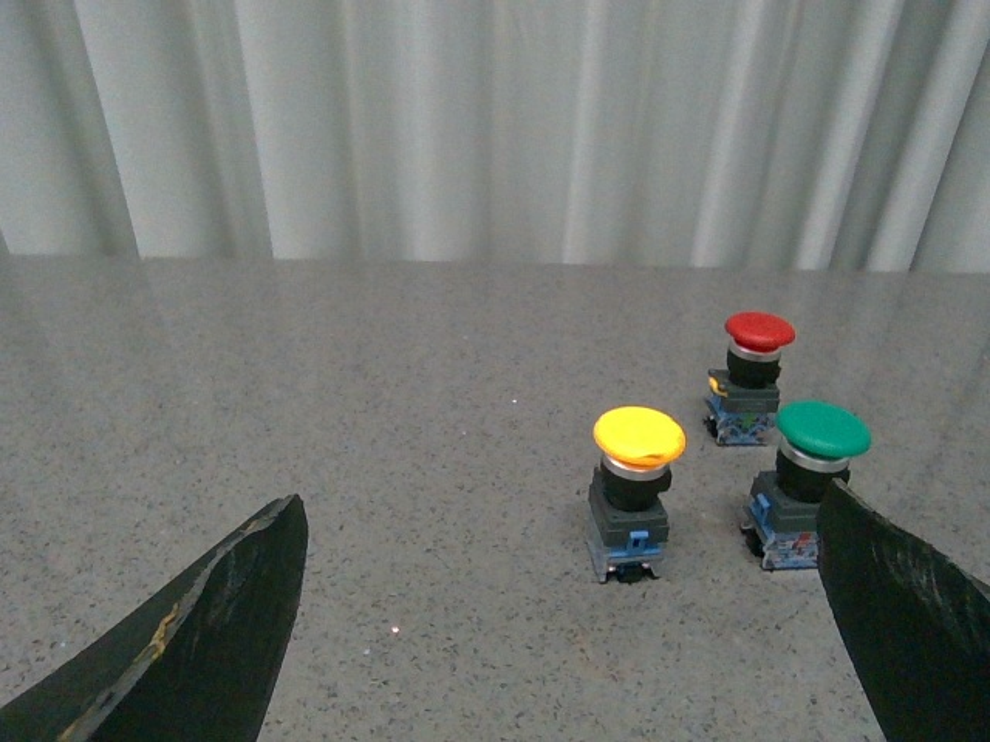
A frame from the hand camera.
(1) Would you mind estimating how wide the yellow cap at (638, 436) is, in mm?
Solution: Probably around 38 millimeters.
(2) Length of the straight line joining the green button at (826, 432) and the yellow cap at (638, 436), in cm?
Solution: Straight line: 8.1 centimeters.
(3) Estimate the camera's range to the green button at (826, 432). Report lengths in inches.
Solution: The depth is 10.2 inches.
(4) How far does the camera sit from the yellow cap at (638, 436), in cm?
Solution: Approximately 25.9 centimeters.
